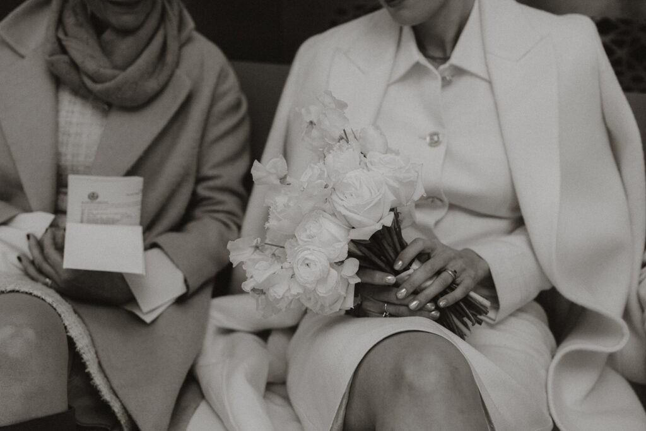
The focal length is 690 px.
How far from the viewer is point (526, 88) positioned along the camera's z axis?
1434 millimetres

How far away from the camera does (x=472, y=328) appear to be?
1.39 m

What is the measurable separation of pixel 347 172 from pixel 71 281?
0.66 metres

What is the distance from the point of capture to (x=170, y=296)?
1513 mm

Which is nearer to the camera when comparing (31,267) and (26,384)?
(26,384)

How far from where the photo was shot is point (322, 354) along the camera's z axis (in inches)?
47.7

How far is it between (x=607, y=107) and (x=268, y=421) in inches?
37.2

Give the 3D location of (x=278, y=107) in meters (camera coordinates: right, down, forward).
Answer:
(-0.11, -0.26, 1.67)

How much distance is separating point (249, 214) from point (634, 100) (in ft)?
3.24

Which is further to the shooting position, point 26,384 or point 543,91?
point 543,91

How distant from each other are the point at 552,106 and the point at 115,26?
0.97 meters

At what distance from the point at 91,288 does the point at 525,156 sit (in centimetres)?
92

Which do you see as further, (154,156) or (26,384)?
(154,156)

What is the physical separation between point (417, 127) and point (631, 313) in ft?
2.01

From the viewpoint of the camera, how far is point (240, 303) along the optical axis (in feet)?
5.24

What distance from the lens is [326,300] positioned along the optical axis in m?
1.07

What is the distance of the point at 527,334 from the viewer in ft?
4.55

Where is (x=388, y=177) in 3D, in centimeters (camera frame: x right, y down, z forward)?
(10, -6, 106)

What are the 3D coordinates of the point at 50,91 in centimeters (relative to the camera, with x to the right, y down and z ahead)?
(-62, -28, 157)

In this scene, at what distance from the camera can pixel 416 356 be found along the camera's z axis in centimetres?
104

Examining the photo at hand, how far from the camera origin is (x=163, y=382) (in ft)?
4.59
